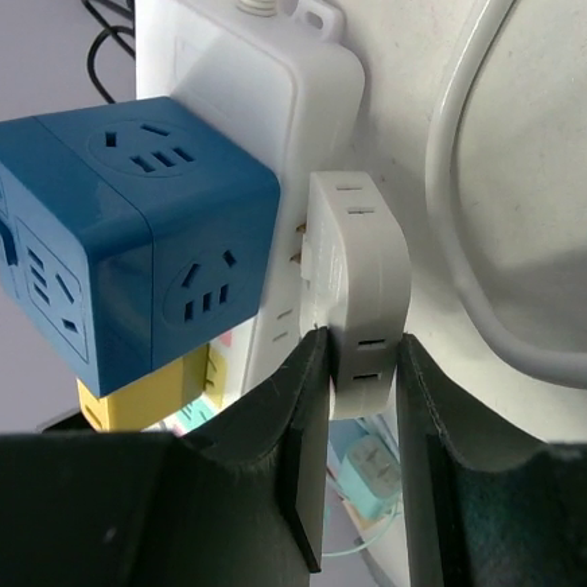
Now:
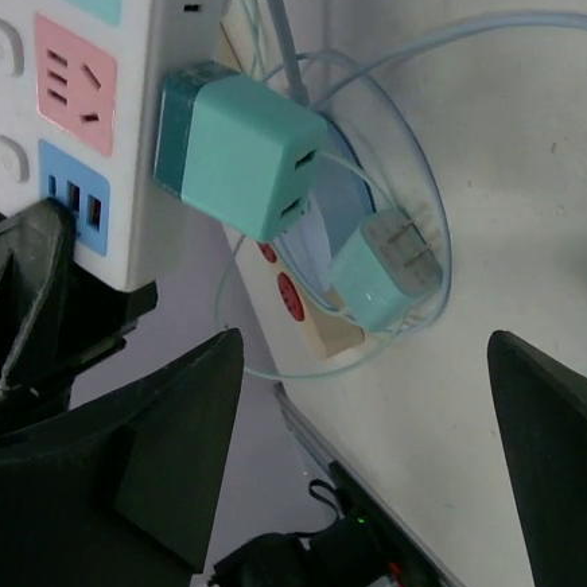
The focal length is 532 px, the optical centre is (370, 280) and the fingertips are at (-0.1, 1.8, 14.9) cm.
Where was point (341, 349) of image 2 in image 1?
[366, 526]
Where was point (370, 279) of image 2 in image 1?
[359, 486]
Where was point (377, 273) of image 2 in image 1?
[361, 483]
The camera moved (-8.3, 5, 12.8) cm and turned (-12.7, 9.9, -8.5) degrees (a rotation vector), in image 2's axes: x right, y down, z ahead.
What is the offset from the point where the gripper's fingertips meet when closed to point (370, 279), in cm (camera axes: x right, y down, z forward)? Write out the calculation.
In image 1: (359, 486)
Lens distortion: small
Without the rotation = (359, 486) rotated by (12.7, -9.9, 8.5) degrees = (248, 352)
Disparity in x = 248 − 370 = -122 px
Pixels from centre = 248 − 370 = -122 px
Depth = (focal length × move right − pixels from centre × move ahead) ÷ disparity = (532 × (-8.3) − (-122) × 12.8) ÷ (-122) = (-4415.6 − (-1561.6)) ÷ (-122) = -2854 ÷ (-122) = 23.4 cm
Right of the camera = (x − centre x) × depth ÷ focal length = (370 − 370) × 23.4 ÷ 532 = 0.0 cm
Down from the camera = (y − centre y) × depth ÷ focal length = (279 − 280) × 23.4 ÷ 532 = 0.0 cm
Offset = (right, down, depth) − fingertips = (0.0, 0.0, 23.4) − (-0.1, 1.8, 14.9) = (0.1, -1.8, 8.5) cm
Would closing now pinch that exact spot? no
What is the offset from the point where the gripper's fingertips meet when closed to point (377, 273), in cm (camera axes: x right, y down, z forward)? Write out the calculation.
In image 1: (361, 483)
Lens distortion: small
Without the rotation = (361, 483) rotated by (12.7, -9.9, 8.5) degrees = (250, 349)
Disparity in x = 250 − 377 = -127 px
Pixels from centre = 250 − 370 = -120 px
Depth = (focal length × move right − pixels from centre × move ahead) ÷ disparity = (532 × (-8.3) − (-120) × 12.8) ÷ (-127) = (-4415.6 − (-1536)) ÷ (-127) = -2879.6 ÷ (-127) = 22.7 cm
Right of the camera = (x − centre x) × depth ÷ focal length = (377 − 370) × 22.7 ÷ 532 = 0.3 cm
Down from the camera = (y − centre y) × depth ÷ focal length = (273 − 280) × 22.7 ÷ 532 = -0.3 cm
Offset = (right, down, depth) − fingertips = (0.3, -0.3, 22.7) − (-0.1, 1.8, 14.9) = (0.4, -2.1, 7.8) cm
Would closing now pinch that exact spot? no
